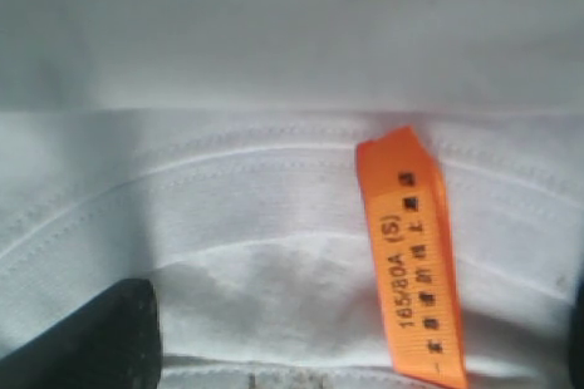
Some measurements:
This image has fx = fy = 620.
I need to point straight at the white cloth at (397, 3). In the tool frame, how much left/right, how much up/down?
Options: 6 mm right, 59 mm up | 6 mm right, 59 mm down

6 mm right, 59 mm up

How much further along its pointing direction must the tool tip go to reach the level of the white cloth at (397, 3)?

9 mm.

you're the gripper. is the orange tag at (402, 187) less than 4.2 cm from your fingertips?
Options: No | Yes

Yes

